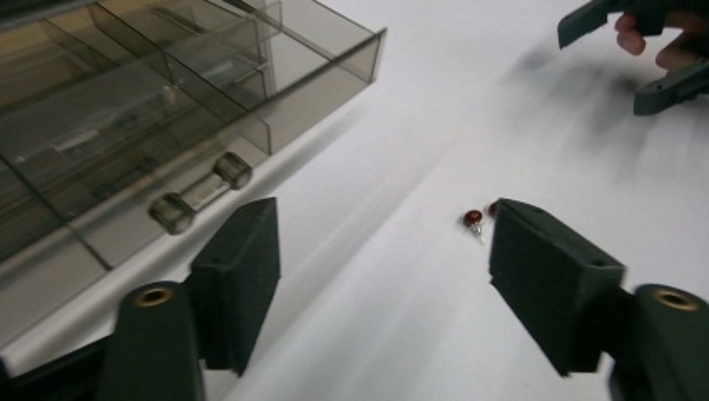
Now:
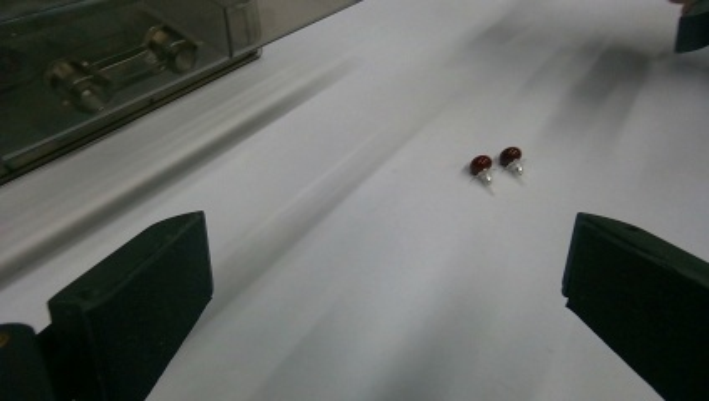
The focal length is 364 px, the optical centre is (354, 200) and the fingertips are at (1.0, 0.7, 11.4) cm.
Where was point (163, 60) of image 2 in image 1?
[226, 181]
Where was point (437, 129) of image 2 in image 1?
[435, 181]
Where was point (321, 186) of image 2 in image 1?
[337, 239]
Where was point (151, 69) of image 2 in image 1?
[219, 191]
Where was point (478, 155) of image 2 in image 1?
[471, 209]
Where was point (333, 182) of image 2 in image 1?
[347, 236]
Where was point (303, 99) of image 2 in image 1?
[318, 150]
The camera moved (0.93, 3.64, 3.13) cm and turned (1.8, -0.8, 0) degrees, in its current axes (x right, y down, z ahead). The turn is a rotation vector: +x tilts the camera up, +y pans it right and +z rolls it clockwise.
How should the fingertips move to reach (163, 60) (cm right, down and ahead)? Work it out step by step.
Match in image 1: (226, 181)
Lens distortion: small
Corrected for the turn = (226, 181) rotated by (-1.8, 0.8, 0) degrees = (232, 193)
Disparity in y = 193 − 60 = 133 px
Pixels from centre = 193 − 200 = -7 px
Depth = (focal length × move down − pixels from centre × move ahead) ÷ disparity = (364 × 3.64 − (-7) × 3.13) ÷ 133 = (1324.96 − (-21.91)) ÷ 133 = 1346.87 ÷ 133 = 10.1 cm
Right of the camera = (x − centre x) × depth ÷ focal length = (163 − 354) × 10.1 ÷ 364 = -5.3 cm
Down from the camera = (y − centre y) × depth ÷ focal length = (60 − 200) × 10.1 ÷ 364 = -3.9 cm
Offset = (right, down, depth) − fingertips = (-5.3, -3.9, 10.1) − (1.0, 0.7, 11.4) = (-6.3, -4.6, -1.3) cm
If I closed now, would that point be between the fingertips? no
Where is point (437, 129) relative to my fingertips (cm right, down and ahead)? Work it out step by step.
Match in image 1: (435, 181)
Lens distortion: small
Corrected for the turn = (435, 181) rotated by (-1.8, 0.8, 0) degrees = (440, 192)
Disparity in y = 192 − 129 = 63 px
Pixels from centre = 192 − 200 = -8 px
Depth = (focal length × move down − pixels from centre × move ahead) ÷ disparity = (364 × 3.64 − (-8) × 3.13) ÷ 63 = (1324.96 − (-25.04)) ÷ 63 = 1350 ÷ 63 = 21.4 cm
Right of the camera = (x − centre x) × depth ÷ focal length = (437 − 354) × 21.4 ÷ 364 = 4.9 cm
Down from the camera = (y − centre y) × depth ÷ focal length = (129 − 200) × 21.4 ÷ 364 = -4.2 cm
Offset = (right, down, depth) − fingertips = (4.9, -4.2, 21.4) − (1.0, 0.7, 11.4) = (3.9, -4.9, 10.0) cm
If I closed now, would that point be between the fingertips? no
